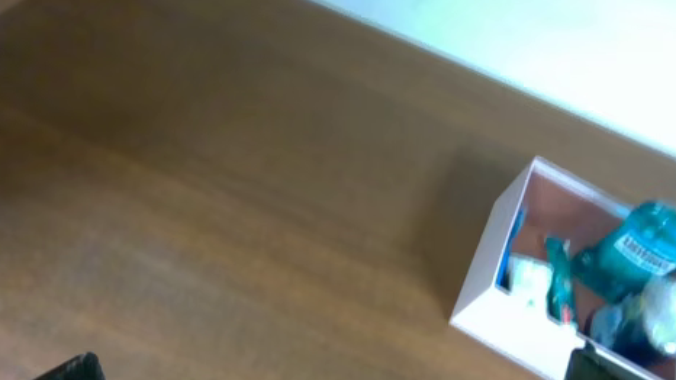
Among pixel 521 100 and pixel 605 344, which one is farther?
pixel 521 100

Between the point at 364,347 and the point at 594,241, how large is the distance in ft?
1.039

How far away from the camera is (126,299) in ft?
1.398

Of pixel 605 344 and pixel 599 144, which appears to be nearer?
pixel 605 344

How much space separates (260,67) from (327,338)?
386 millimetres

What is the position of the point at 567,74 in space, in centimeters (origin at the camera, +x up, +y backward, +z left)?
(17.7, -72.8, -35.4)

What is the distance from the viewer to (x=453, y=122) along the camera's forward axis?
68.1 cm

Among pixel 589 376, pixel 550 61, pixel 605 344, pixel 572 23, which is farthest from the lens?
pixel 550 61

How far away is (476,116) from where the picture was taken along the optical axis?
0.700 m

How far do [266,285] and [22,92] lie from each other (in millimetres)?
362

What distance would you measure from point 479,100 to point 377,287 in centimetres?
37.7

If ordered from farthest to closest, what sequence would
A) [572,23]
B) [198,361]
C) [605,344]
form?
1. [572,23]
2. [605,344]
3. [198,361]

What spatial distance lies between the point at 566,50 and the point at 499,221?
34.3 cm

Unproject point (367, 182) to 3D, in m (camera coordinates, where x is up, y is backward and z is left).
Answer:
(0.009, -0.576, -0.036)

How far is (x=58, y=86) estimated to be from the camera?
557 millimetres

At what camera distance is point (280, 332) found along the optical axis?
1.443ft

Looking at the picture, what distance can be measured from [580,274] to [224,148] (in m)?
0.447

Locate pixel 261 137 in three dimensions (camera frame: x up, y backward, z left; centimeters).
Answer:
(6.4, -58.1, 9.3)

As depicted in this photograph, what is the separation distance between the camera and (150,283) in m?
0.441

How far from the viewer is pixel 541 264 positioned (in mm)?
518

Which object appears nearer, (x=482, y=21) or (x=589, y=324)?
(x=589, y=324)

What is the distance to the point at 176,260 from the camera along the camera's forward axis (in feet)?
1.510

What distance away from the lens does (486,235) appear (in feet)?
1.776
